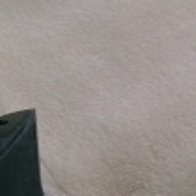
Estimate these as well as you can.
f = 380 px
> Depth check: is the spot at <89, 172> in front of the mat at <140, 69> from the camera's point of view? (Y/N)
Y
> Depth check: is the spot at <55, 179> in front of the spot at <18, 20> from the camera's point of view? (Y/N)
Y
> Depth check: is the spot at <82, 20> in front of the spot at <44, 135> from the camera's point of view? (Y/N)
N
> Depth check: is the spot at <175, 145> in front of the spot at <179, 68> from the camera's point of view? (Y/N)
Y
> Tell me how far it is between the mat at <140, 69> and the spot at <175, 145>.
Approximately 1.7 inches
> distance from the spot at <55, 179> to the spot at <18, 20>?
Approximately 3.4 inches
